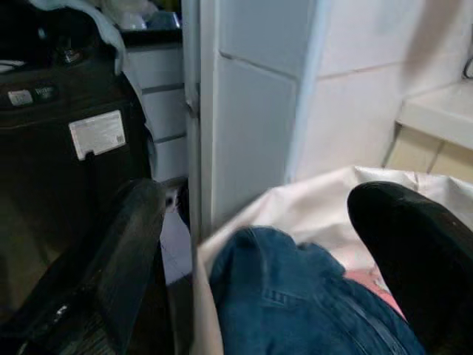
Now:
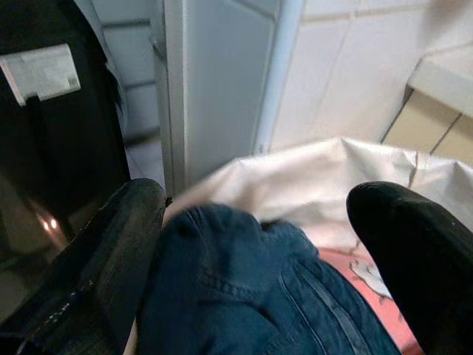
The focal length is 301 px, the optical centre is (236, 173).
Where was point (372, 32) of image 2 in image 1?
[366, 84]
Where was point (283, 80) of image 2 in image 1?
[304, 124]
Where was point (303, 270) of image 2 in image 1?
[334, 287]
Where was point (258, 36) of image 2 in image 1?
[284, 92]
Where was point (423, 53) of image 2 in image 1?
[404, 97]
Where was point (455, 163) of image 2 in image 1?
[449, 180]
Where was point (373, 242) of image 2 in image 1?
on the gripper
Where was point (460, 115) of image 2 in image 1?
[443, 142]
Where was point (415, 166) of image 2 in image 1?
[416, 183]
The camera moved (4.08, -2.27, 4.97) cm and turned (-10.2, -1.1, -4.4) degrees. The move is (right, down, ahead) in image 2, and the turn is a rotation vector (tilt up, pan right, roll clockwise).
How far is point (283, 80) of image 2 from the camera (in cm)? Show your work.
Same point in image 1: (304, 124)
Lens distortion: small
Corrected for the turn = (304, 124) rotated by (10.2, 1.1, 4.4) degrees = (319, 72)
Disparity in x = 319 - 283 = 36 px
Pixels from centre = 319 - 236 = 83 px
Depth = (focal length · move right - pixels from centre · move ahead) / disparity = (301 · 4.08 - 83 · 4.97) / 36 = (1228.08 - 412.51) / 36 = 815.57 / 36 = 22.7 cm
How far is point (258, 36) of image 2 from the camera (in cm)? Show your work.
Same point in image 1: (284, 92)
Lens distortion: small
Corrected for the turn = (284, 92) rotated by (10.2, 1.1, 4.4) degrees = (302, 35)
Disparity in x = 302 - 258 = 44 px
Pixels from centre = 302 - 236 = 66 px
Depth = (focal length · move right - pixels from centre · move ahead) / disparity = (301 · 4.08 - 66 · 4.97) / 44 = (1228.08 - 328.02) / 44 = 900.06 / 44 = 20.5 cm
